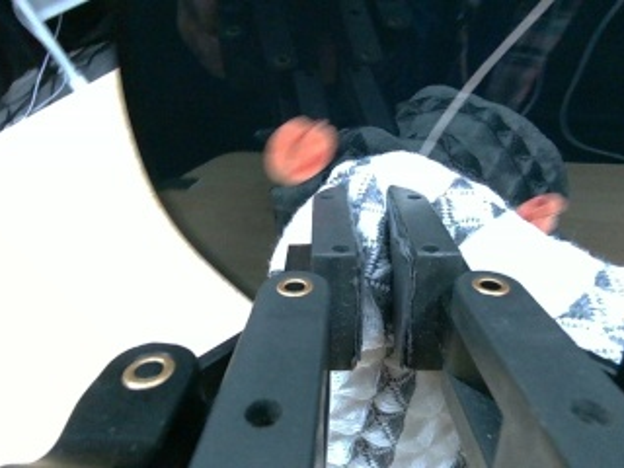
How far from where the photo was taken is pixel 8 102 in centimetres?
176.0

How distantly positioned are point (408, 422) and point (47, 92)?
2067mm

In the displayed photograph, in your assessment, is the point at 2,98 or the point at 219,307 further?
the point at 2,98

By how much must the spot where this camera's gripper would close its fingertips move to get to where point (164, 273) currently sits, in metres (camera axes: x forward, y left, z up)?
(0.125, 0.090, -0.026)

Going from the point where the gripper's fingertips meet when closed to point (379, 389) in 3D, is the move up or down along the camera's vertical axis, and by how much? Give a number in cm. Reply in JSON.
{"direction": "down", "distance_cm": 3.8}

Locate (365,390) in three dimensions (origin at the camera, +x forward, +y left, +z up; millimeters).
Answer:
(92, -12, -35)

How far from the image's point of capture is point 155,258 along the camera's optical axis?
24.1cm

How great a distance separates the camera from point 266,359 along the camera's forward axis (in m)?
0.058

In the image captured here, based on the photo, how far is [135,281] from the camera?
0.233m

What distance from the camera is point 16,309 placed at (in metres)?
0.238

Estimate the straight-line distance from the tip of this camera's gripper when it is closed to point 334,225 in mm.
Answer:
19

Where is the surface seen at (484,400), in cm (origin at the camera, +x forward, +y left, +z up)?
(6.9, -2.9, -2.8)

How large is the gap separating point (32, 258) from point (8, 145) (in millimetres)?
136

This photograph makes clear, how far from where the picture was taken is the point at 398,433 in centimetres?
9.2

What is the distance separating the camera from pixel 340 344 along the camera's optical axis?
0.269 feet

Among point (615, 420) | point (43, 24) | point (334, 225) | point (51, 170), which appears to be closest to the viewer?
point (615, 420)

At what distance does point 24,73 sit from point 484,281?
7.395 ft

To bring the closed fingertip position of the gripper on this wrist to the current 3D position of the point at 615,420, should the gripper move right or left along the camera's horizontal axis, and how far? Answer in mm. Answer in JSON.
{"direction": "right", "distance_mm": 22}

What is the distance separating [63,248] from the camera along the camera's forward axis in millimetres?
259

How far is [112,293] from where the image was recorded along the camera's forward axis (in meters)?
0.232

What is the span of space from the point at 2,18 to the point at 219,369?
2.130m

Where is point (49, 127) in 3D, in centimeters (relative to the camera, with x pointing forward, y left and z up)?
(34.6, 20.7, 8.4)

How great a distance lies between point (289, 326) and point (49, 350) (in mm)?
203

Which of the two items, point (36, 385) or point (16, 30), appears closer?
point (36, 385)

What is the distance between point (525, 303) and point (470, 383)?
0.017m

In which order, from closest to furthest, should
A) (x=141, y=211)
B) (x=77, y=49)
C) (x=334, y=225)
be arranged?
(x=334, y=225) < (x=141, y=211) < (x=77, y=49)

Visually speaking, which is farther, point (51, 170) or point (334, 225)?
point (51, 170)
